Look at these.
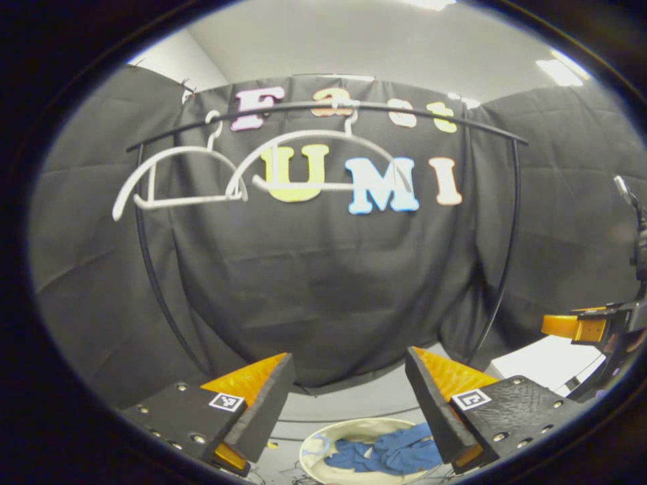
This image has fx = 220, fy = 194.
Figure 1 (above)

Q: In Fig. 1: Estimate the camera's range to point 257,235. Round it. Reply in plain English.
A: I'd say 91 cm.
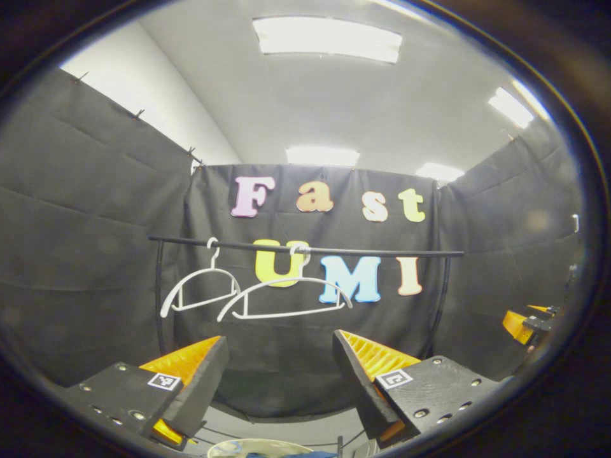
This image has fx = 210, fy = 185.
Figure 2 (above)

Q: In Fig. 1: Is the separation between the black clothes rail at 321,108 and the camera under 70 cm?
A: Yes
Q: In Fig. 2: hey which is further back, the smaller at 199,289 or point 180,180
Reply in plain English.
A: It would be point 180,180.
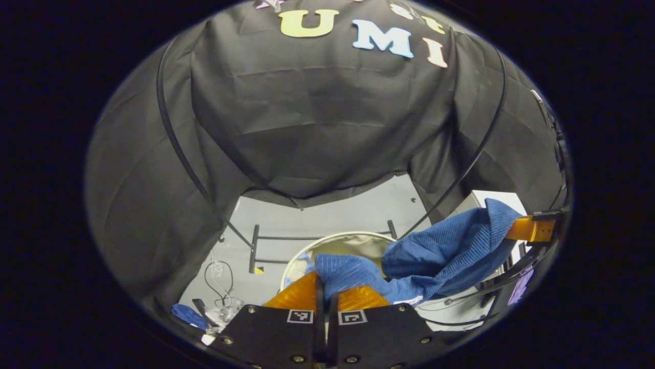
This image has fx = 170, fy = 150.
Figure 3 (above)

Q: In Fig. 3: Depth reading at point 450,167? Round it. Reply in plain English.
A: About 94 cm.
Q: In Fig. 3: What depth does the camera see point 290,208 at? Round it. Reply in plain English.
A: About 90 cm from the camera.
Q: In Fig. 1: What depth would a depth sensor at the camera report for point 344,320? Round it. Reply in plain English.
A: About 95 cm.
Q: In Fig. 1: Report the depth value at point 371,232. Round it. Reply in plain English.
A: Estimated at 97 cm.
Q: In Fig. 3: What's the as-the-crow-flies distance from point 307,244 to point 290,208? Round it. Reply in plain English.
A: About 26 cm, straight-line.
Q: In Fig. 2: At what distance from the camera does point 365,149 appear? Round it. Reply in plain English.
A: About 306 cm.
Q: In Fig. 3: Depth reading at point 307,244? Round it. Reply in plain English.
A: I'd say 76 cm.
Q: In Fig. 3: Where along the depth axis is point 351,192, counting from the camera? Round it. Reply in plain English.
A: That's 102 cm.
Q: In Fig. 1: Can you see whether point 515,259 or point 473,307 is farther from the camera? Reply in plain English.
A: Farther: point 473,307
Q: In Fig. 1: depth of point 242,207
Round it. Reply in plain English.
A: About 90 cm from the camera.
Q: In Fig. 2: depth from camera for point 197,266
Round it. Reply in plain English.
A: It's roughly 107 cm from the lens.
